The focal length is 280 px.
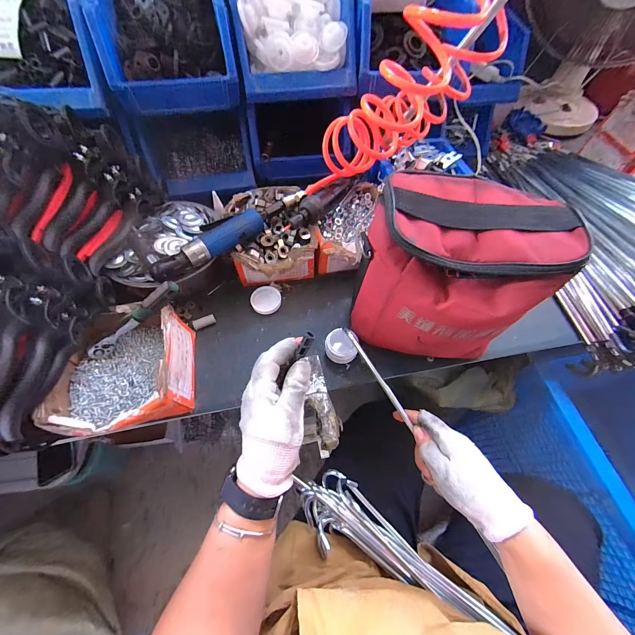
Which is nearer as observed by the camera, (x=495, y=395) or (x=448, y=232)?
(x=448, y=232)

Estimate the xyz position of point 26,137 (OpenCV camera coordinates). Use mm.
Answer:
(-328, -203, 314)

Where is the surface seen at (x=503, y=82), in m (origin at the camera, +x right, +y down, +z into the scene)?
(0.343, -0.433, 0.514)

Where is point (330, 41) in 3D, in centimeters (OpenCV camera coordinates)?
(2.1, -43.7, 44.2)

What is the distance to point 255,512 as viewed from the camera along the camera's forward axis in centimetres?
25.1

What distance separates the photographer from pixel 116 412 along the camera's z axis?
347 millimetres

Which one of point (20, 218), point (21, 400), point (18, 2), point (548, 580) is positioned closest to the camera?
point (548, 580)

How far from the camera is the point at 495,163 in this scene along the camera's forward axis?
2.041 ft

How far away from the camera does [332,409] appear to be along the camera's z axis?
0.353 m

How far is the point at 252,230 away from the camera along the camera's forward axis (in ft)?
1.372

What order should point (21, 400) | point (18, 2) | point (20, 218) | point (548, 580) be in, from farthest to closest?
point (18, 2) > point (20, 218) > point (21, 400) > point (548, 580)

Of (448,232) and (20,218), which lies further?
(20,218)

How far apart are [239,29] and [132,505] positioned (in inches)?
42.56

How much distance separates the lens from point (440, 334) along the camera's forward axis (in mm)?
328

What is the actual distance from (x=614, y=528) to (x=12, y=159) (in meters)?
0.908

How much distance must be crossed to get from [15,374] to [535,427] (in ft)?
2.523

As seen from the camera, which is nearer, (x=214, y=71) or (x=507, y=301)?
(x=507, y=301)

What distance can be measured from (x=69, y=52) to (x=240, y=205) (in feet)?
1.085

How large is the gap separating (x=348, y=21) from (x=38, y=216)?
0.524 metres

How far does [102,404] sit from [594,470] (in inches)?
27.32

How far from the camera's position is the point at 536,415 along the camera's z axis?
51.7 centimetres

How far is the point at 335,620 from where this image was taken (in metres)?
0.221

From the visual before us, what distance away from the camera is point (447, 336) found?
0.322 metres
